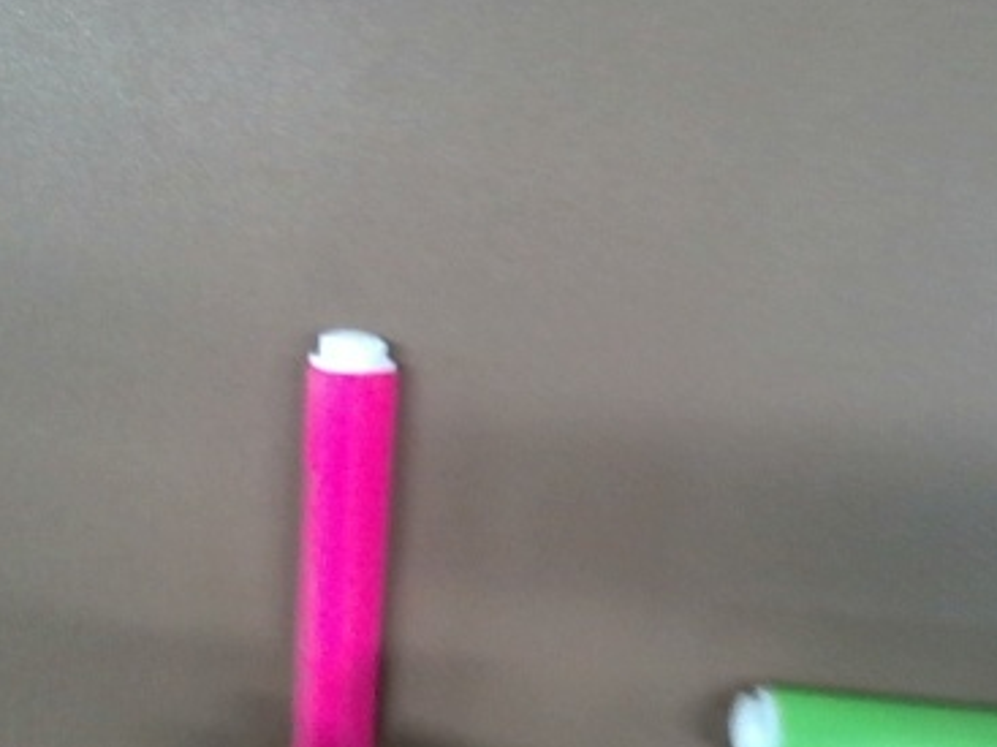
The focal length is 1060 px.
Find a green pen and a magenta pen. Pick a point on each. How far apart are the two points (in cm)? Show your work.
Green pen: at (786, 729), depth ≈ 19.6 cm
Magenta pen: at (351, 376), depth ≈ 19.0 cm
Difference in the image plane ≈ 10.4 cm
Depth difference = 19.6 − 19.0 = 0.6 cm
Straight-line distance = √(difference in the image plane² + depth difference²) = √(10.4² + 0.6²) = 10.4 cm
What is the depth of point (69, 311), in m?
0.199
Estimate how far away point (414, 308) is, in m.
0.195
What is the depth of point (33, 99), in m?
0.193
